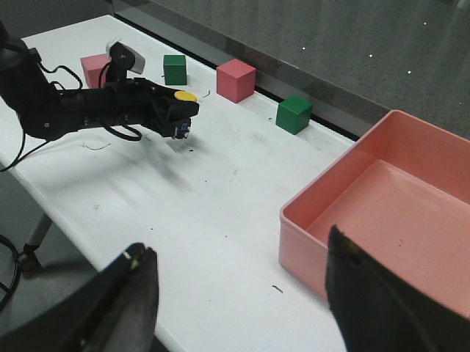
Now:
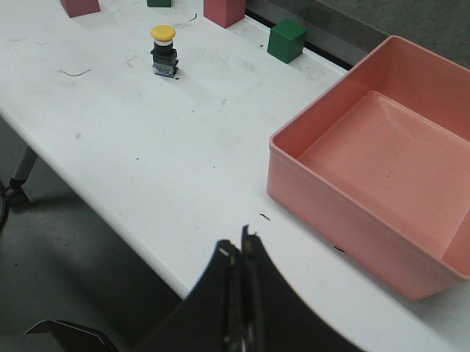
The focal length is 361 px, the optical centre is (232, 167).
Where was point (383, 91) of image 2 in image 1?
[389, 160]
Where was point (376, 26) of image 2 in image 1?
[377, 101]
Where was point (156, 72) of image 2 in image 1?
[171, 145]
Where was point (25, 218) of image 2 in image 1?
[35, 285]
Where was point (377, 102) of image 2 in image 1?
[383, 171]
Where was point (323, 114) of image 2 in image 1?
[331, 184]
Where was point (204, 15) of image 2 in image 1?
[217, 92]
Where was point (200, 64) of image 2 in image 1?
[212, 136]
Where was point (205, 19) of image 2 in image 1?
[218, 95]
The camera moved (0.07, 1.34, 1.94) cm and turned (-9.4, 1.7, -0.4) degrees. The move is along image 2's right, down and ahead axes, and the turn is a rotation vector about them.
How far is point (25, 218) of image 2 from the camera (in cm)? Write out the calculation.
Same point in image 1: (35, 285)
Lens distortion: small
Without the rotation = (35, 285) rotated by (9.4, -1.7, 0.4) degrees = (28, 222)
Shift in y = 222 - 218 = 4 px, too small to triangulate
Estimated depth: about 125.0 cm
